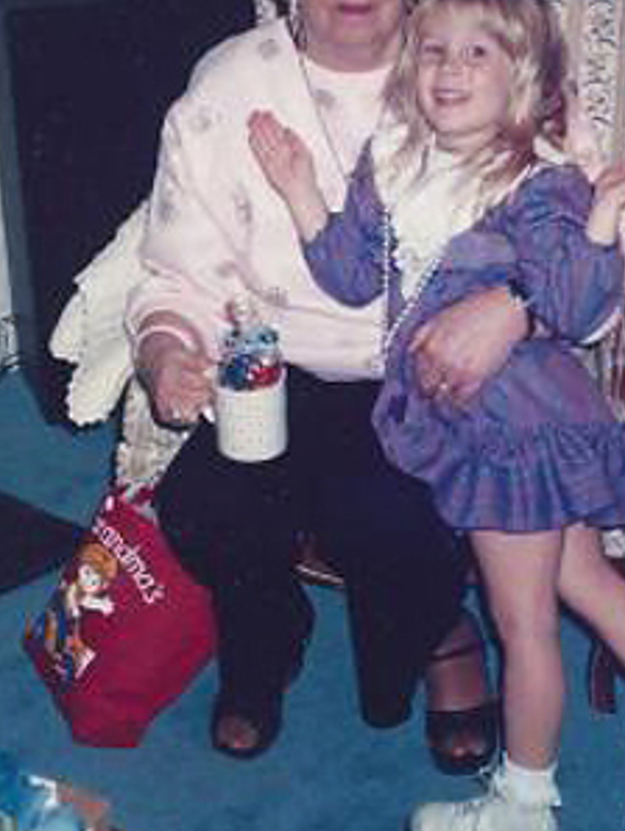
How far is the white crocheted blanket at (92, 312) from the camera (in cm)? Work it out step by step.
Edges: (123, 222), (104, 422)
Real span ~ 31.0 cm
Span in pixels = sqrt((123 - 104)**2 + (422 - 222)**2) = 201 px
Focal length ~ 1540 px
Depth = focal length * real span / span in pixels = 1540 * 31.0 / 201 = 237.5 cm
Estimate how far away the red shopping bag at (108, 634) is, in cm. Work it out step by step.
Edges: (145, 490), (89, 746)
Real span ~ 38.9 cm
Span in pixels = sqrt((145 - 89)**2 + (746 - 490)**2) = 262 px
Depth = focal length * real span / span in pixels = 1540 * 38.9 / 262 = 228.6 cm
